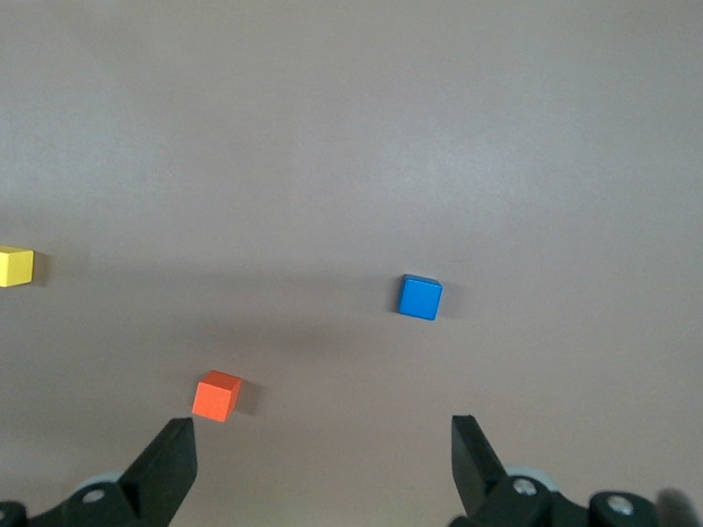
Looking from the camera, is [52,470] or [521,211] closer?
[521,211]

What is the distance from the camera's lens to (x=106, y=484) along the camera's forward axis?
0.11 metres

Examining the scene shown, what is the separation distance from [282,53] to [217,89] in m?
0.11

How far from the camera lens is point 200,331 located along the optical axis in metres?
0.66

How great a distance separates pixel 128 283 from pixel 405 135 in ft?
1.53

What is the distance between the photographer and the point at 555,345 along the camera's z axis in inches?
24.79

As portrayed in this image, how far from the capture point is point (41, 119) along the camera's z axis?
0.64 m

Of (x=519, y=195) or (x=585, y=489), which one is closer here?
(x=519, y=195)

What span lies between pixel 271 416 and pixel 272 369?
76mm

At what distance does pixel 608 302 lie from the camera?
61.8 centimetres

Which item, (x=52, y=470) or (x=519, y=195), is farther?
(x=52, y=470)

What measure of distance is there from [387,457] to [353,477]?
63 millimetres

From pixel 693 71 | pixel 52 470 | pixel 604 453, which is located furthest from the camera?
pixel 52 470

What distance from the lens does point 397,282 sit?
0.63 meters

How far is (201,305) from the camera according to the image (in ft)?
2.15

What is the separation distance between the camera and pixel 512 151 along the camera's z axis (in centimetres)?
60.2

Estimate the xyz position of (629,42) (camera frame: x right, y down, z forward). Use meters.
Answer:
(0.369, -0.294, 0.575)

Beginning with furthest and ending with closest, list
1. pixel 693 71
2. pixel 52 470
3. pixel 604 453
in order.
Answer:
pixel 52 470 → pixel 604 453 → pixel 693 71

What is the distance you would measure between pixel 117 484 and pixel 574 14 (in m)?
0.70

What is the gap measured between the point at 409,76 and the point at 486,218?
22.4 cm

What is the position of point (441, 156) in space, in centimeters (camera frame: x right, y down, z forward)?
(12.6, -14.9, 60.9)

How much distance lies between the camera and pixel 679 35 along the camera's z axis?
0.57 meters

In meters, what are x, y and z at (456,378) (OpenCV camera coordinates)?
(0.155, 0.170, 0.645)
